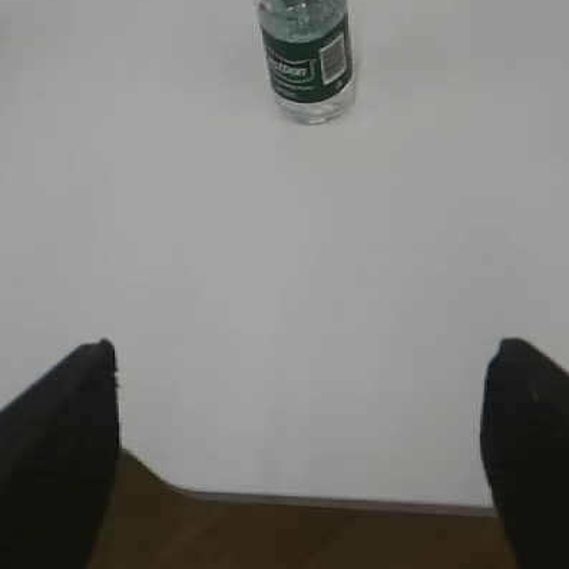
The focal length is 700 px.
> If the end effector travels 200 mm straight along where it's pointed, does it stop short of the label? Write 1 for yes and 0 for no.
1
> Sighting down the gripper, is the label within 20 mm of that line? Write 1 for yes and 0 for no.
0
